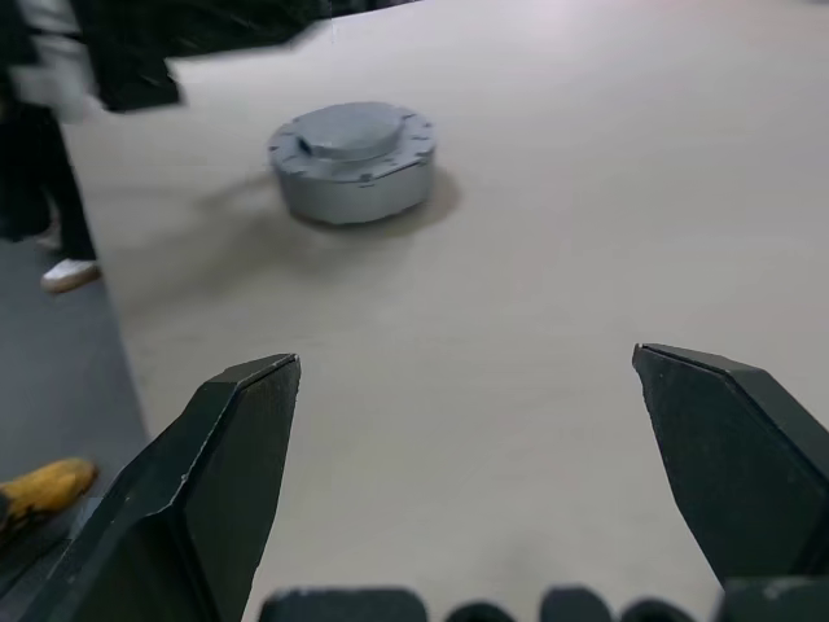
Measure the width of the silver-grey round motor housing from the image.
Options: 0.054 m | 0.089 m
0.089 m
